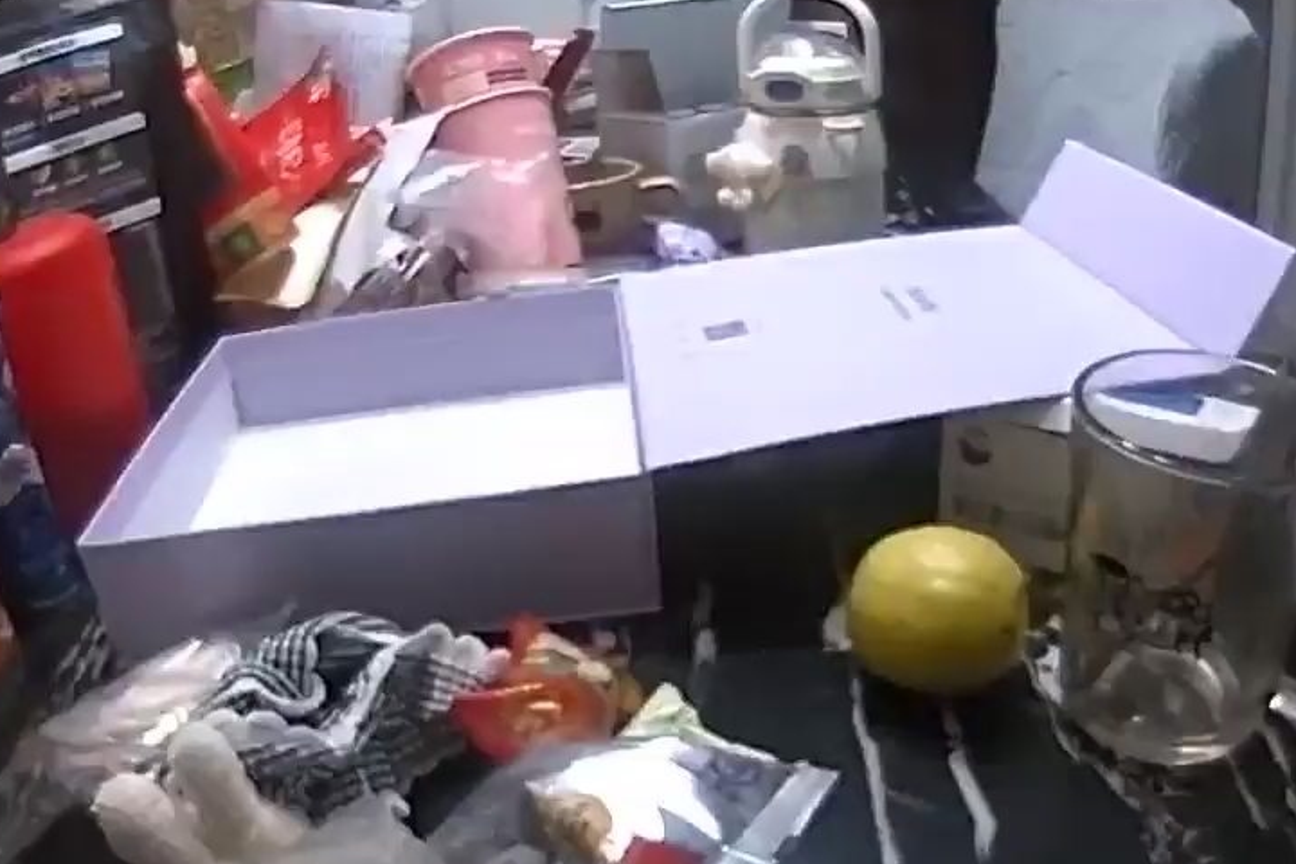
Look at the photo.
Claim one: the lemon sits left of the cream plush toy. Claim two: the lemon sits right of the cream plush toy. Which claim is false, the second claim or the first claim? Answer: the first claim
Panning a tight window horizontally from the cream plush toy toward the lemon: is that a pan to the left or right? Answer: right
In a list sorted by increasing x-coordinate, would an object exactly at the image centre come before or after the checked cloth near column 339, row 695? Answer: after
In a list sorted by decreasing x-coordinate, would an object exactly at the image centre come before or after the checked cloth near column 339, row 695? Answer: before
